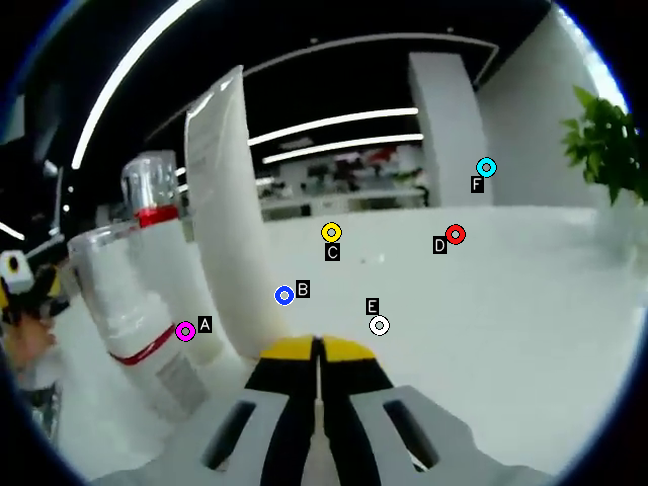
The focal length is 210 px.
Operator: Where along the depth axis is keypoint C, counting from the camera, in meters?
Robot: 0.598
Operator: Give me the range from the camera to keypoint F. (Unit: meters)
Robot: 1.861
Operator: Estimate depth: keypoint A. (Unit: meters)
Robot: 0.132
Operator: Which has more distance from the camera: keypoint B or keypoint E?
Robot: keypoint B
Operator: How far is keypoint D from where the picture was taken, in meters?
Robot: 0.403
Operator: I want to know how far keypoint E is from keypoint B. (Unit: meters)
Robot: 0.132
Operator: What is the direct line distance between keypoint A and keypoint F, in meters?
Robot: 2.838
